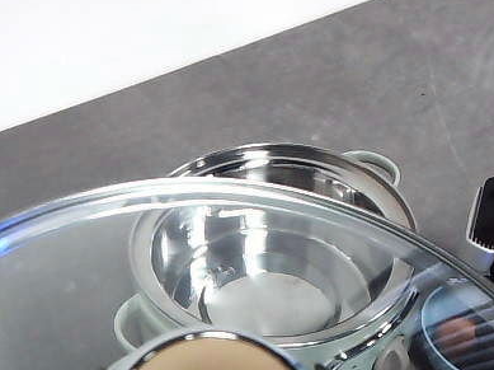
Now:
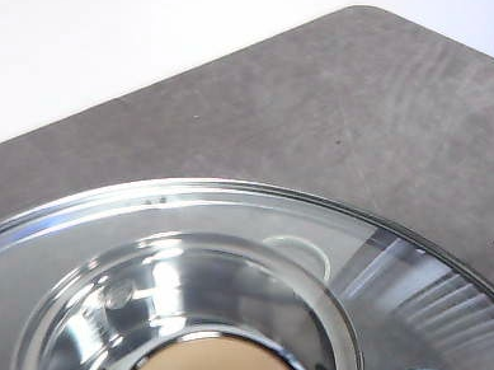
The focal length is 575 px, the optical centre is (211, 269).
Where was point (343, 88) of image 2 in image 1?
[432, 47]
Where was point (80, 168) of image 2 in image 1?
[182, 113]
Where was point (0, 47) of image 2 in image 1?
[121, 4]
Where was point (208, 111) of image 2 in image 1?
[300, 66]
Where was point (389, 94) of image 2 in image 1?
[477, 53]
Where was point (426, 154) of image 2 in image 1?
out of view
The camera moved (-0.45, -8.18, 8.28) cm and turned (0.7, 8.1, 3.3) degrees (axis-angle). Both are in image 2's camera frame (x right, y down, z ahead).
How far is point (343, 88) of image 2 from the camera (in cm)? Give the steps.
Same point in image 1: (432, 47)
Lens distortion: small
Corrected for the turn = (432, 47) rotated by (-0.7, -8.1, -3.3) degrees = (330, 54)
Parallax in y = 54 − 88 = -34 px
Pixels from centre = 54 − 269 = -215 px
Depth = (focal length × move down − pixels from centre × move ahead) ÷ parallax = (575 × (-8.18) − (-215) × 8.28) ÷ (-34) = (-4703.5 − (-1780.2)) ÷ (-34) = -2923.3 ÷ (-34) = 86.0 cm
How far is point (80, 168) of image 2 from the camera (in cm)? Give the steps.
Same point in image 1: (182, 113)
Lens distortion: small
Corrected for the turn = (182, 113) rotated by (-0.7, -8.1, -3.3) degrees = (91, 122)
Parallax in y = 122 − 168 = -46 px
Pixels from centre = 122 − 269 = -147 px
Depth = (focal length × move down − pixels from centre × move ahead) ÷ parallax = (575 × (-8.18) − (-147) × 8.28) ÷ (-46) = (-4703.5 − (-1217.16)) ÷ (-46) = -3486.34 ÷ (-46) = 75.8 cm
